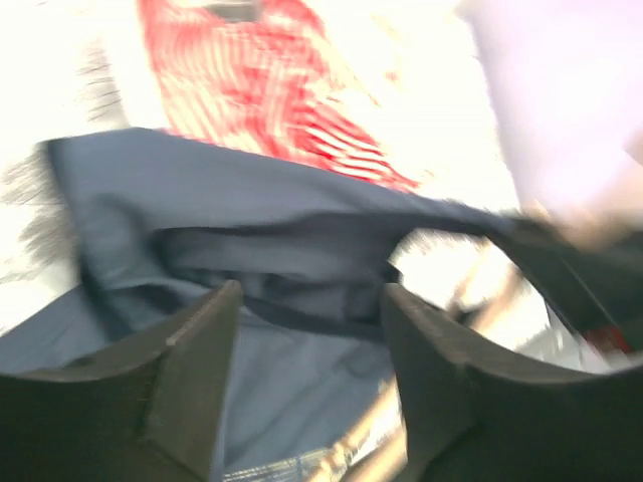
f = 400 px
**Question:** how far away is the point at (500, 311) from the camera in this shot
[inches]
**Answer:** 9.7 in

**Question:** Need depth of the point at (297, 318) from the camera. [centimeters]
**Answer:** 33.4 cm

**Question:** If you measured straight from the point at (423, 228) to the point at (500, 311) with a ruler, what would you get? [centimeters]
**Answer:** 7.8 cm

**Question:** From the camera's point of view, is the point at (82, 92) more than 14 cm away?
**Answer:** Yes

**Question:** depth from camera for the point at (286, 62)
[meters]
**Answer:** 0.345 m

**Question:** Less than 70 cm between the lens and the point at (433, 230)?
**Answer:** Yes

